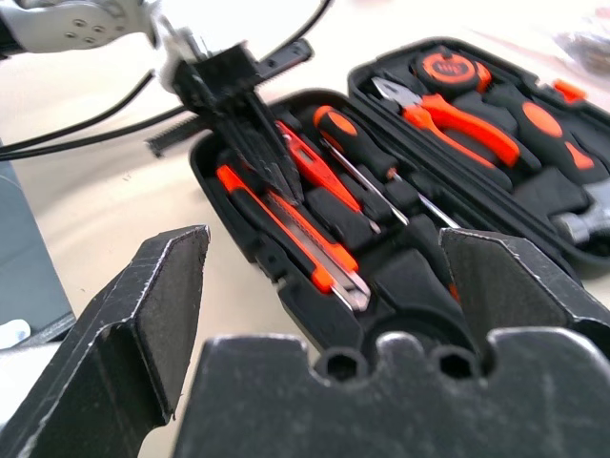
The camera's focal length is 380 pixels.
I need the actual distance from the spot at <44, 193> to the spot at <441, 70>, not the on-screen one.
~340 mm
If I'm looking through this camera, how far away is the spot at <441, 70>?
~334 mm
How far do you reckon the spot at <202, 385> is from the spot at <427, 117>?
~288 mm
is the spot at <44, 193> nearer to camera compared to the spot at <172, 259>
nope
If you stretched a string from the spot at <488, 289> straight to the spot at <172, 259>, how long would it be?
~66 mm
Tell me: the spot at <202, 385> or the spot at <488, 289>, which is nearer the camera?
the spot at <202, 385>
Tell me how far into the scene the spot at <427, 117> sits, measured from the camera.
~292 mm
